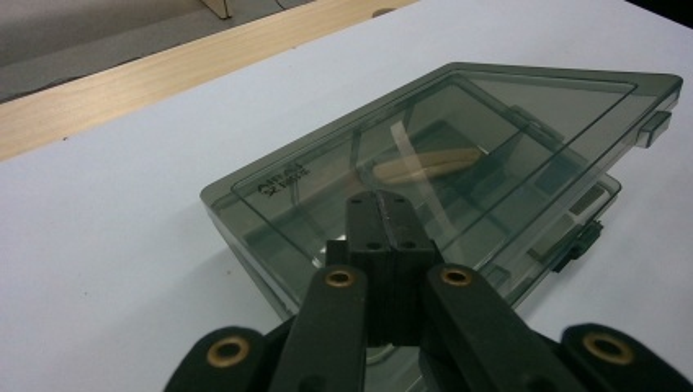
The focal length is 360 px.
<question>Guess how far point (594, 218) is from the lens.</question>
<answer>Point (594, 218) sits about 19.2 cm away.</answer>
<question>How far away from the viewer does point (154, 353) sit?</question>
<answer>Maybe 17.7 cm.</answer>
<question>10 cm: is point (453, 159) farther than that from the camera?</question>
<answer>yes</answer>
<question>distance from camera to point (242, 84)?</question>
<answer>30.1 cm from the camera.</answer>
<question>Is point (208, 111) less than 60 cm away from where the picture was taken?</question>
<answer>yes</answer>
